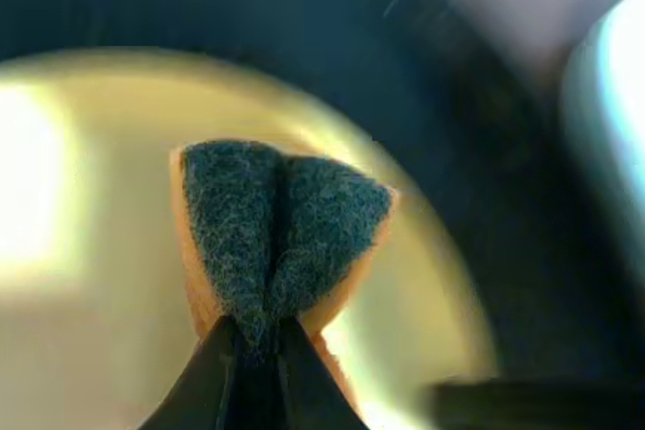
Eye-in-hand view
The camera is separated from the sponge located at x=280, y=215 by 0.102 metres.
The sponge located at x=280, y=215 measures 0.039 metres across.
